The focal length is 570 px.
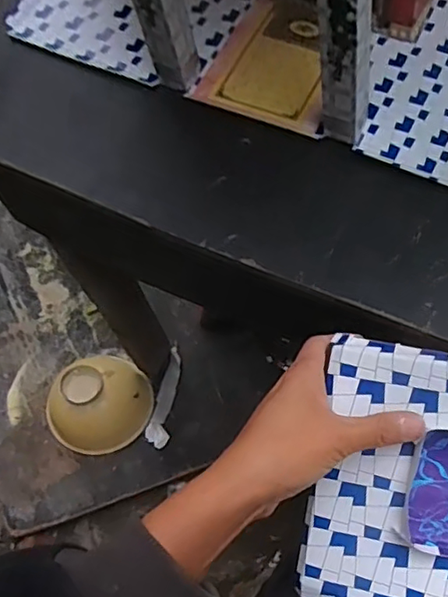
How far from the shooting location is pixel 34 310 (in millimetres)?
1143

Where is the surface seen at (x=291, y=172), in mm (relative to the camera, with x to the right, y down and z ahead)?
(63, -101, 547)

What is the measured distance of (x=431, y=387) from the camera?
13.53 inches

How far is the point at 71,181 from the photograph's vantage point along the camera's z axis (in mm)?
563

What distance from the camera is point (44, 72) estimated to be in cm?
64.5

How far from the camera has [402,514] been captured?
338mm

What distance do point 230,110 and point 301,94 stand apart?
0.066 meters

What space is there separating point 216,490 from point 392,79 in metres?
0.436

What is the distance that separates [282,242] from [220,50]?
0.224m

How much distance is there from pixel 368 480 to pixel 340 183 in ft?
0.913

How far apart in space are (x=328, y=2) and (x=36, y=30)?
13.00 inches

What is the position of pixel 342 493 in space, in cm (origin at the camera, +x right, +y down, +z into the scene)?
(7.7, 12.7, 35.2)

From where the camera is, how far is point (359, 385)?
362mm

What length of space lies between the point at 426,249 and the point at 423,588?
27.3 cm

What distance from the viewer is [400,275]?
18.40 inches

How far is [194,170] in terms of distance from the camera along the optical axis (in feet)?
1.846

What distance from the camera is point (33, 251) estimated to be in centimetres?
122.5

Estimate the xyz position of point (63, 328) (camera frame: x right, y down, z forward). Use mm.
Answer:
(-283, 70, 1120)
